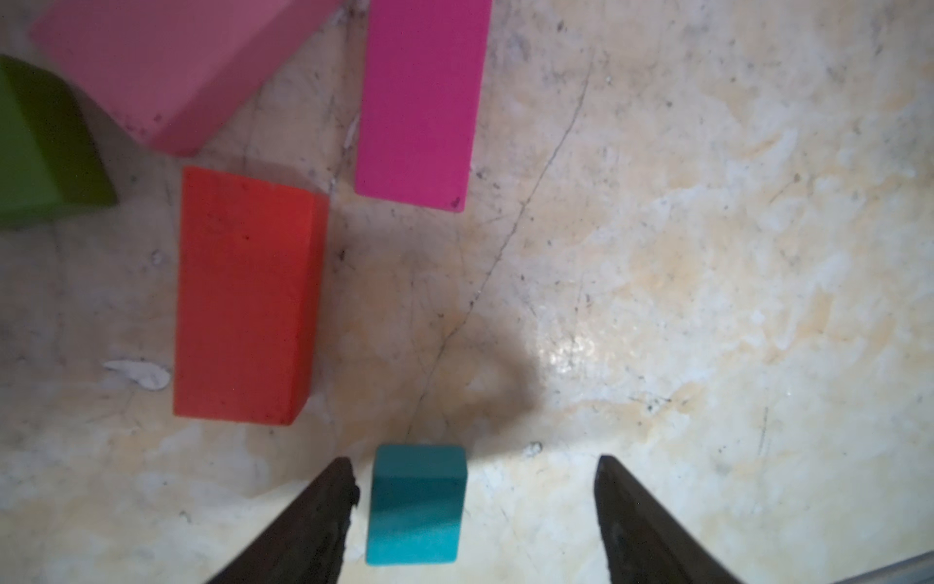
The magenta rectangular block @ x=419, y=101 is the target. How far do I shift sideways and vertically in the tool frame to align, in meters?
0.01 meters left / 0.09 meters up
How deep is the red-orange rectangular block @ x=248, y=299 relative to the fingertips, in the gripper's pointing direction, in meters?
0.01 meters
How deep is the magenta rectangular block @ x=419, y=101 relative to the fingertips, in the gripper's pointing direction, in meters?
0.03 meters
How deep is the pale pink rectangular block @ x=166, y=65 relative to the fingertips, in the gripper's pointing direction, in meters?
0.02 meters
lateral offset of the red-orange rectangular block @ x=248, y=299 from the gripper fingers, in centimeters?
6 centimeters left
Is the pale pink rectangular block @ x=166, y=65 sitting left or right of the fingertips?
Left
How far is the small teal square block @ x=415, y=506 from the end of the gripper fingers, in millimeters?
22 millimeters
